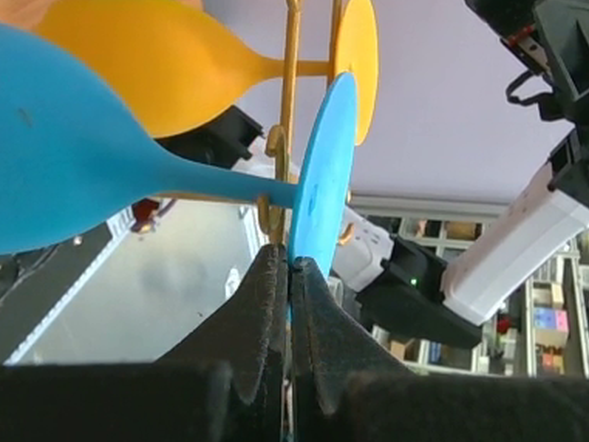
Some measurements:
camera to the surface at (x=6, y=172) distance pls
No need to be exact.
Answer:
16 cm
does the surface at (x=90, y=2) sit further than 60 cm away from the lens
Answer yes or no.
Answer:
No
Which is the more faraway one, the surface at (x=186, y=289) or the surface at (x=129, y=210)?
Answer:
The surface at (x=186, y=289)
